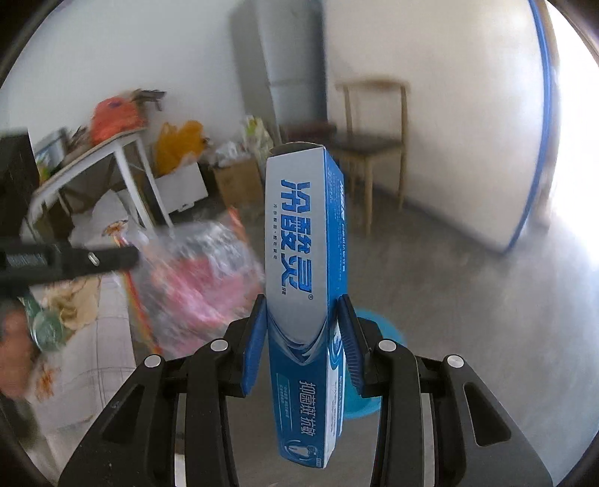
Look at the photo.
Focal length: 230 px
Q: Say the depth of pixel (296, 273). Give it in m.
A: 0.117
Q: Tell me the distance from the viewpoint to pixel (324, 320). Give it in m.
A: 0.112
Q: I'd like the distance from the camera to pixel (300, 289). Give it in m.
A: 0.116
